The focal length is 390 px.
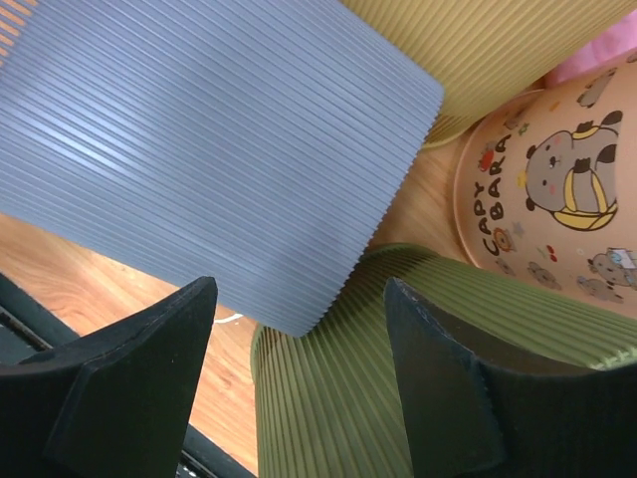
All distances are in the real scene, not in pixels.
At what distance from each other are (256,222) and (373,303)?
0.113m

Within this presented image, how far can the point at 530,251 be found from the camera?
318 mm

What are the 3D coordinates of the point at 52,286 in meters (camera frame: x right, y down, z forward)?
(-0.269, 0.051, 0.392)

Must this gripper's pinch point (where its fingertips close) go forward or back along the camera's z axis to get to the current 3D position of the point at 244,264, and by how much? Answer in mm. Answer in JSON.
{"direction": "forward", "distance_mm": 62}

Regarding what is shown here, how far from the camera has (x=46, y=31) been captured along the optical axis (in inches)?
7.03

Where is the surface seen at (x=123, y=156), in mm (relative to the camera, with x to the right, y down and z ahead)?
(-95, -39, 190)

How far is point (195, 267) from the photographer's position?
21.4 centimetres

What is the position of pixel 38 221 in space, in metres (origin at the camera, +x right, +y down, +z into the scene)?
(-0.146, -0.008, 0.201)

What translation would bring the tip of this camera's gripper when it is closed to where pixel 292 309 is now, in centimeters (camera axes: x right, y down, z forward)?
(-0.7, 2.2, 7.4)

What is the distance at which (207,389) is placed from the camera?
40.9 centimetres

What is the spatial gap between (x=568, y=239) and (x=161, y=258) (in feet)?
0.885

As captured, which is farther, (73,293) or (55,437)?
(73,293)

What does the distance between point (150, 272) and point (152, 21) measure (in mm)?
130

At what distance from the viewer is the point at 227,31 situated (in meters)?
0.194

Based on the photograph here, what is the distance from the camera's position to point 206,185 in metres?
0.199

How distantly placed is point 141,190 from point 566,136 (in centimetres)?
27.7

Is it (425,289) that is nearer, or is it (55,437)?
(55,437)

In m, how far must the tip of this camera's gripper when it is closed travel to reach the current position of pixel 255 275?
0.070

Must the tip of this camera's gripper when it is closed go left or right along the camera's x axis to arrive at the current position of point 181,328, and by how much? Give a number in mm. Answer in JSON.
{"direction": "left", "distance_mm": 32}

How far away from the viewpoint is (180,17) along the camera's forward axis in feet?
0.620

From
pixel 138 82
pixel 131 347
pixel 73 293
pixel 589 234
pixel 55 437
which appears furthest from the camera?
pixel 73 293

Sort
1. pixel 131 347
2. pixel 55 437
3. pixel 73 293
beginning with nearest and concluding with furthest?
pixel 55 437 → pixel 131 347 → pixel 73 293

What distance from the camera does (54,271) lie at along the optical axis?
0.392 meters

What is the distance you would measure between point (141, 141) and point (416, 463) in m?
0.180

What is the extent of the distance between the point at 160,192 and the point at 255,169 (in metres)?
0.049

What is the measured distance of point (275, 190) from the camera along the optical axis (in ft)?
0.674

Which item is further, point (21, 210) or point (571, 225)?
point (571, 225)
